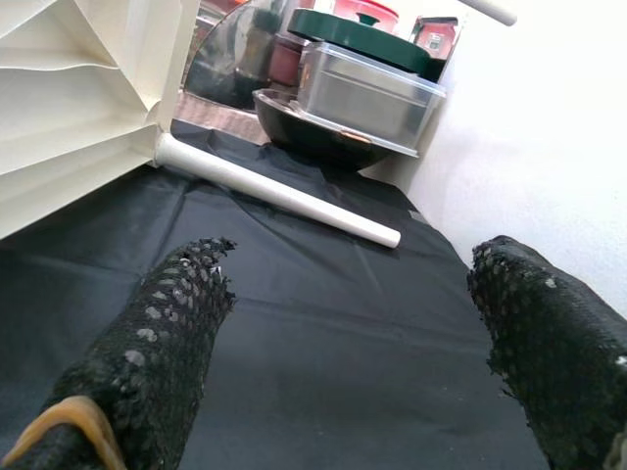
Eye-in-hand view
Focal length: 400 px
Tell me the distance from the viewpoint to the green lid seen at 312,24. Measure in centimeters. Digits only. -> 79.5
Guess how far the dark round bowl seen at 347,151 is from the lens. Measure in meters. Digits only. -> 0.849
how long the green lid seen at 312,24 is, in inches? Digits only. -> 11.9
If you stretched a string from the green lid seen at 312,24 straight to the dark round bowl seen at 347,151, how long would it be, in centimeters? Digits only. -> 26.2
